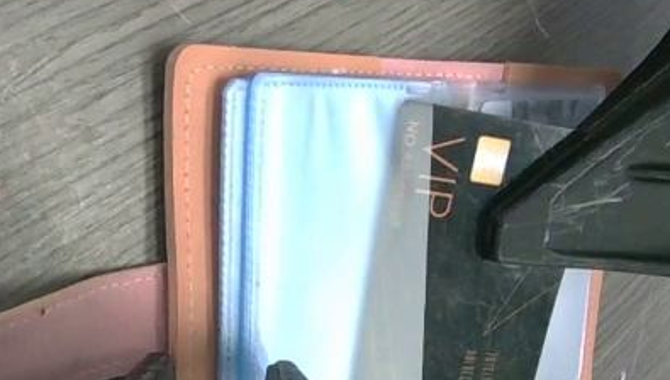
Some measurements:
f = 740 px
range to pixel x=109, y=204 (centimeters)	13.4
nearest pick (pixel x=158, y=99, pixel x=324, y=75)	pixel x=158, y=99
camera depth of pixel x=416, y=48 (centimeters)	18.8
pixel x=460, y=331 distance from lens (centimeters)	18.6
